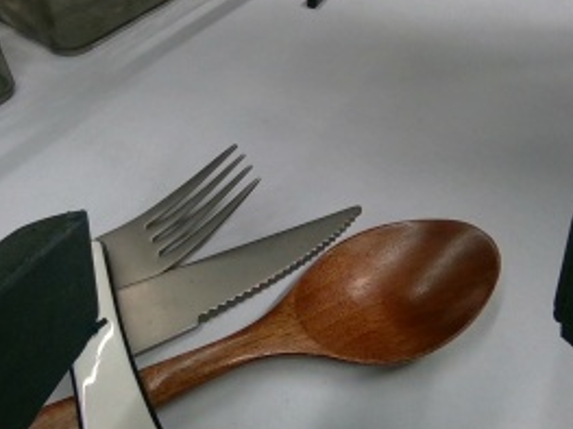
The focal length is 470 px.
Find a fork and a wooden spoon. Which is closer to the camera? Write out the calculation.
Fork: pixel (188, 214), depth ~ 16.2 cm
Wooden spoon: pixel (364, 288), depth ~ 14.1 cm
Comparison: 14.1 < 16.2
Answer: wooden spoon
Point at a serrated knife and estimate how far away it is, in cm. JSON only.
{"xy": [255, 273], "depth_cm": 14.9}
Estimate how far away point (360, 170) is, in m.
0.186
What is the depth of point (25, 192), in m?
0.161
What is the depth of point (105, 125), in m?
0.187
